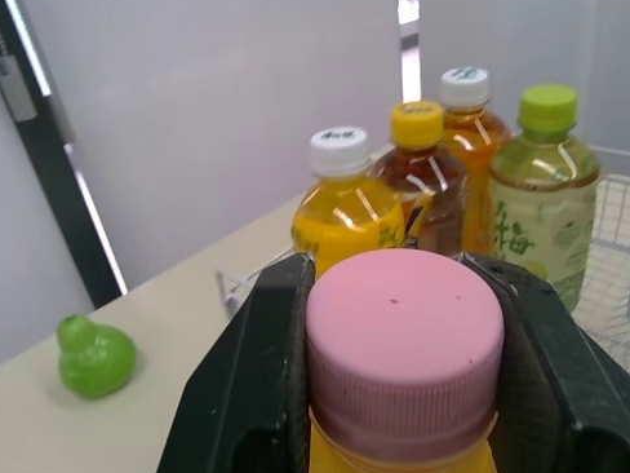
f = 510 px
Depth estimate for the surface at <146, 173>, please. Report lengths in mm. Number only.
798
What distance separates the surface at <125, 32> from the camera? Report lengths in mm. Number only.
697
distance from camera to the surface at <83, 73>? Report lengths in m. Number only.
0.678
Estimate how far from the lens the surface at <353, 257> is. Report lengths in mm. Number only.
92
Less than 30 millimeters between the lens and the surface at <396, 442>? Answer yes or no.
no
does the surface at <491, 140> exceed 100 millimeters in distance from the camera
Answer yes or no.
yes
